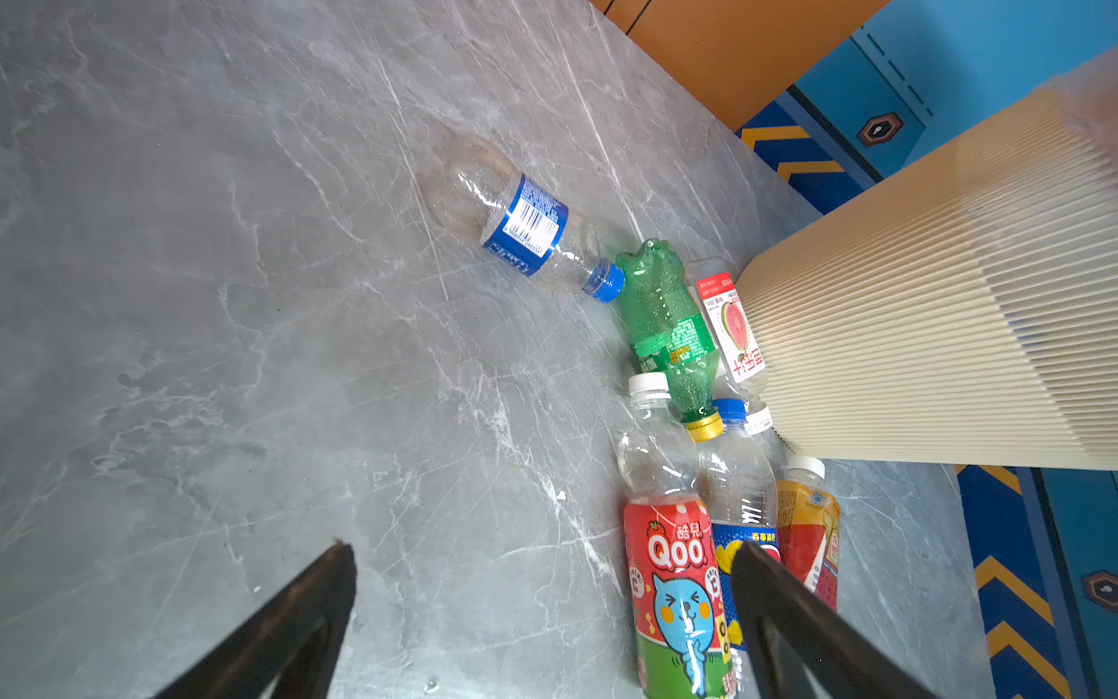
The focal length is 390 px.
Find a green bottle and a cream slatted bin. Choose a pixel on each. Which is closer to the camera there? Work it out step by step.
Green bottle: at (665, 326), depth ≈ 31.3 cm
Cream slatted bin: at (933, 309), depth ≈ 27.2 cm
Compare the depths: 27.2 < 31.3
Answer: cream slatted bin
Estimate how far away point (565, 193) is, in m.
0.37
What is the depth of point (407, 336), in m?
0.26
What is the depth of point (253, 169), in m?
0.24
